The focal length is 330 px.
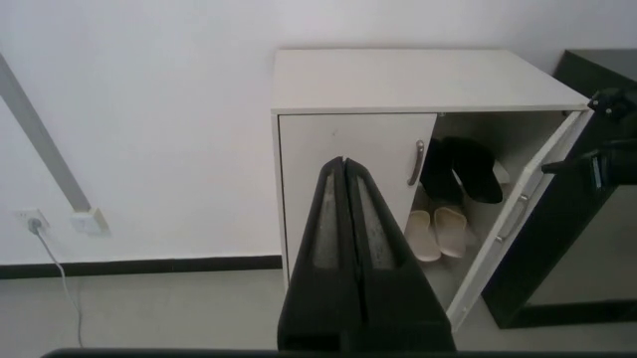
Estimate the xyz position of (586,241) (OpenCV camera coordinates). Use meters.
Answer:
(0.644, 0.136, 0.772)

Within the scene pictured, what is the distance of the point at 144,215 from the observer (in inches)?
39.27

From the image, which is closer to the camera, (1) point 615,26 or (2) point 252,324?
(1) point 615,26

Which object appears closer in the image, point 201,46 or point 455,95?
point 455,95

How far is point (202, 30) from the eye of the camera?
684 mm

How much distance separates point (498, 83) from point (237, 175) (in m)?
0.668

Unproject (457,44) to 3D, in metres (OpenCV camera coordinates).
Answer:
(0.321, -0.320, 0.740)

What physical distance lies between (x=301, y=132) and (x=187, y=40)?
38.6cm

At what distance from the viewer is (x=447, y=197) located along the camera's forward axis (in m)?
0.661

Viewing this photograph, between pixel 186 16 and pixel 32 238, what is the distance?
890 millimetres

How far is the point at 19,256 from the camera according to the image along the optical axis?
3.532 feet

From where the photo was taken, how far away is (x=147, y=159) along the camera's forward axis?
2.856 ft

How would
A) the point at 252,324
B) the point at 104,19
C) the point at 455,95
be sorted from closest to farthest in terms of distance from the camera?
the point at 455,95
the point at 104,19
the point at 252,324

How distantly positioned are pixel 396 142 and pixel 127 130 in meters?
0.667

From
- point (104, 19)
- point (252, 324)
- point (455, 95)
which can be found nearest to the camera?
point (455, 95)

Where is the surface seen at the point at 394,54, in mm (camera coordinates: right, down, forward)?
(166, -277, 692)

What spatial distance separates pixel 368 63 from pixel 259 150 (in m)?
0.377

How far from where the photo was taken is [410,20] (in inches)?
27.62

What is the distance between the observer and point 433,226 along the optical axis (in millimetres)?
892

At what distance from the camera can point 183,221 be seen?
1025 mm

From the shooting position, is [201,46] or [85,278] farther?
[85,278]

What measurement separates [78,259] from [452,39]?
131.0cm

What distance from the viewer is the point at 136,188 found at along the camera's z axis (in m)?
0.928
